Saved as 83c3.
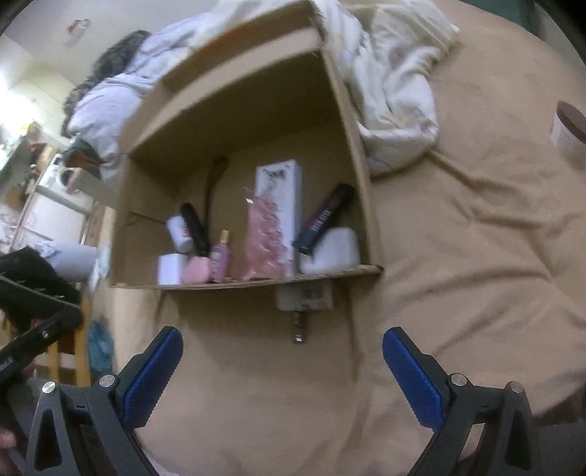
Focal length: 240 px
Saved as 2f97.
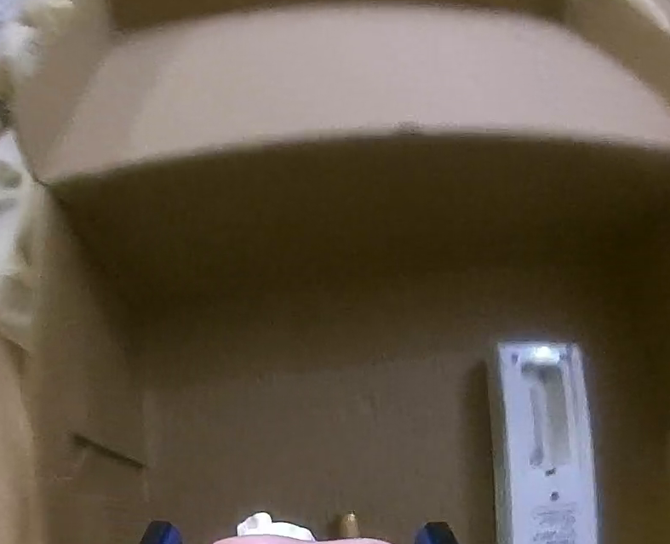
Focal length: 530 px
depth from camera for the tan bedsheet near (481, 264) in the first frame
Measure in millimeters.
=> roughly 160 millimetres
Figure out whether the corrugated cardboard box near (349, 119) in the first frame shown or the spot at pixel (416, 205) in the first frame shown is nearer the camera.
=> the corrugated cardboard box near (349, 119) in the first frame shown
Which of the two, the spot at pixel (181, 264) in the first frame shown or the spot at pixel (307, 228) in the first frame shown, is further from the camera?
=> the spot at pixel (181, 264) in the first frame shown
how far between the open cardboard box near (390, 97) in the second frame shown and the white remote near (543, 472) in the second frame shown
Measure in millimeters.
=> roughly 167 millimetres
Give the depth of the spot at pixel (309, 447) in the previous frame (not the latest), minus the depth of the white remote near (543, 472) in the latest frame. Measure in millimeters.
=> -53 millimetres
